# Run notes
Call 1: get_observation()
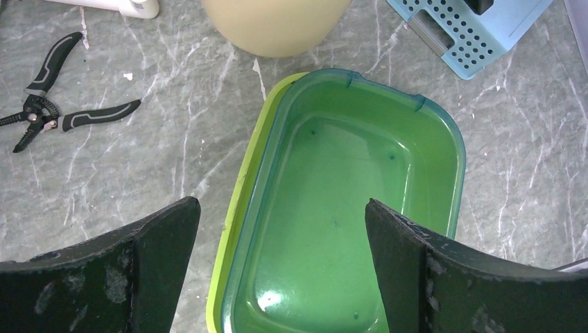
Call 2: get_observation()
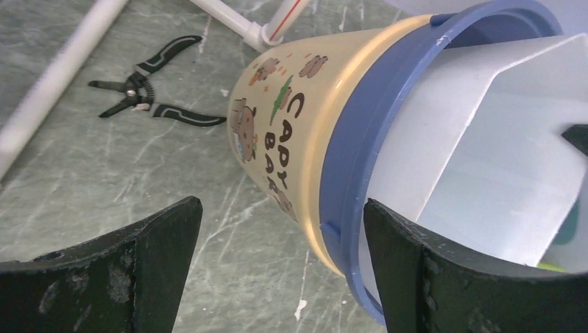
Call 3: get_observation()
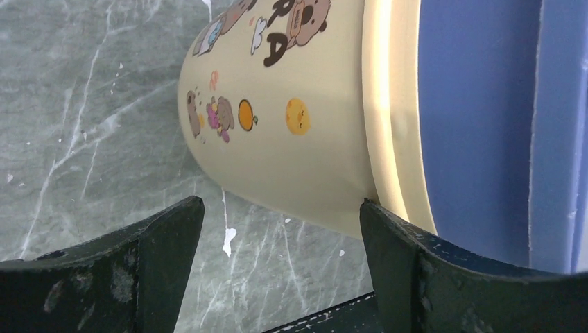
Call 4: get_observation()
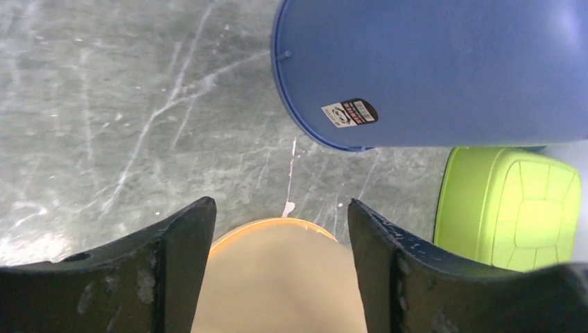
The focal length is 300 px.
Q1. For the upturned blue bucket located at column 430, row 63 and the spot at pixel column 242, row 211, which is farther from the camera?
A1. The spot at pixel column 242, row 211

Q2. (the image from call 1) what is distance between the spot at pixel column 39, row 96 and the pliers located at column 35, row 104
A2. 1.1 cm

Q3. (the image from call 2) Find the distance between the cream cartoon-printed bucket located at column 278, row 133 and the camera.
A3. 23.7 cm

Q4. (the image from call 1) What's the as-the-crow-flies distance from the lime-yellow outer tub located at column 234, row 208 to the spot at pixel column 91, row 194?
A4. 20.4 cm

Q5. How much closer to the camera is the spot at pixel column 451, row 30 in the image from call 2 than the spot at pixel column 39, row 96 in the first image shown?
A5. 22.7 cm

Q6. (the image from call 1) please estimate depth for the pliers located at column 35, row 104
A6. 38.2 cm

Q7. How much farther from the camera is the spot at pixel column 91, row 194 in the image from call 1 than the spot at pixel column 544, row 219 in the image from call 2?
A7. 11.7 cm

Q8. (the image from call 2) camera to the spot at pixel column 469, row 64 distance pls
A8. 17.8 cm

